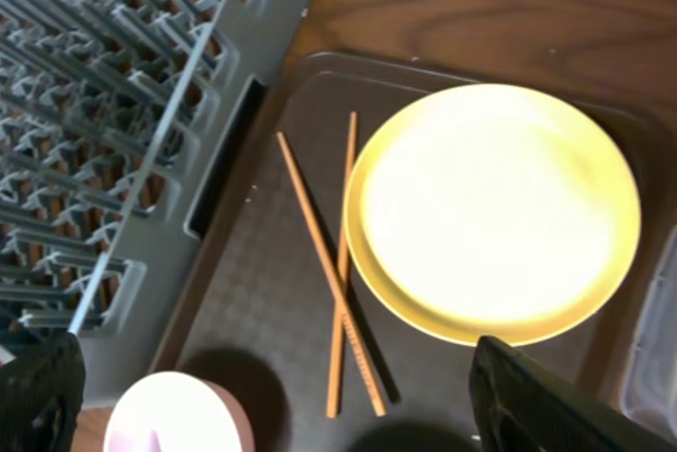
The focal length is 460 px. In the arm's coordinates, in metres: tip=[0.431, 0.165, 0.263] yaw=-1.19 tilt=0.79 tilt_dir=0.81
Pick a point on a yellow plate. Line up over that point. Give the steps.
Yellow plate: pixel (492, 214)
Spot straight below the gripper: (416, 349)
Gap right in the picture: about 0.060 m
Gap up in the picture: about 0.093 m
Picture right, in the arm's axes = (cos(yaw), sin(yaw)) = (cos(-1.19), sin(-1.19)) = (0.372, -0.928)
Picture up, in the arm's axes = (-sin(yaw), cos(yaw)) = (0.928, 0.372)
Move = gap right * picture right + gap up * picture up = 0.060 * (0.372, -0.928) + 0.093 * (0.928, 0.372) = (0.109, -0.021) m
Goal = tip + move = (0.431, 0.165) + (0.109, -0.021) = (0.540, 0.144) m
Length of the move = sqrt(0.109^2 + (-0.021)^2) = 0.111 m
Already lined up (within 0.02 m)? 0.111 >= 0.02, so no
